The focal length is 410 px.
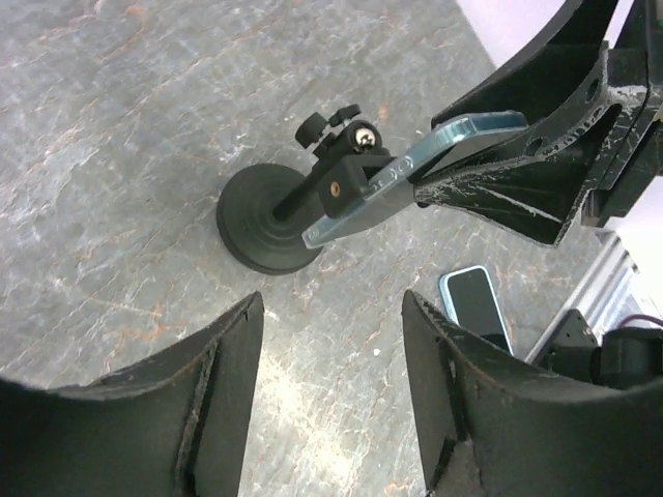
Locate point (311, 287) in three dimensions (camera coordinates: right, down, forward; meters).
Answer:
(-0.026, 0.037, 0.408)

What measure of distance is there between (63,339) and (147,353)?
0.060 meters

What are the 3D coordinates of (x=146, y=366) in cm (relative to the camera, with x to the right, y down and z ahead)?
(-3.9, 2.4, 8.3)

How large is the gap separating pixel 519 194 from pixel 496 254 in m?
0.370

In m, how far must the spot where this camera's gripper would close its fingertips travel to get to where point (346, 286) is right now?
0.279

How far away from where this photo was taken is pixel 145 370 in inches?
3.15

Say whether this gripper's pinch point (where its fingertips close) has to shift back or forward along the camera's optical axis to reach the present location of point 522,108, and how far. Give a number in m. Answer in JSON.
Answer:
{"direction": "forward", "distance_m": 0.071}

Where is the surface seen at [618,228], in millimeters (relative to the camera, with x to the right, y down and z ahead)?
(486, -38, 693)

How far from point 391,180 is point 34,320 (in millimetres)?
280

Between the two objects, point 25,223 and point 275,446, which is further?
point 275,446

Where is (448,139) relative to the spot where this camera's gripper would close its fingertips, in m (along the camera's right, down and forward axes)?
(0.055, -0.072, 0.046)

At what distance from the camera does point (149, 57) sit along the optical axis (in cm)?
38.3

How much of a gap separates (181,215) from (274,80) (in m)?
0.187

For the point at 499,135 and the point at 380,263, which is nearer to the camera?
the point at 499,135

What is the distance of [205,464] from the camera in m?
0.084

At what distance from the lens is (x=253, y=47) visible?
17.29 inches

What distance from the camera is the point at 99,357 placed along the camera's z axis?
0.311 metres

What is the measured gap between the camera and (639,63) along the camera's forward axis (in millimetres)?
131

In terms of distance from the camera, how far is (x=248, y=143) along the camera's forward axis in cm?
41.1

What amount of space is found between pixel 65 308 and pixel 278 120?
0.869 ft

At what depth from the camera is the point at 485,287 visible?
506 millimetres

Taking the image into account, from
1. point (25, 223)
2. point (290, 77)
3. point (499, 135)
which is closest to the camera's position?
point (499, 135)

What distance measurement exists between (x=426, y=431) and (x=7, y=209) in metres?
0.346

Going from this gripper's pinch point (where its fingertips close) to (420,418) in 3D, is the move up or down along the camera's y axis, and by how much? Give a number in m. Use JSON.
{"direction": "down", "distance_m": 0.030}

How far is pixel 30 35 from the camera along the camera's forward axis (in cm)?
33.9

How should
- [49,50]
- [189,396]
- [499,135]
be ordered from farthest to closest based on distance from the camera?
[49,50]
[499,135]
[189,396]
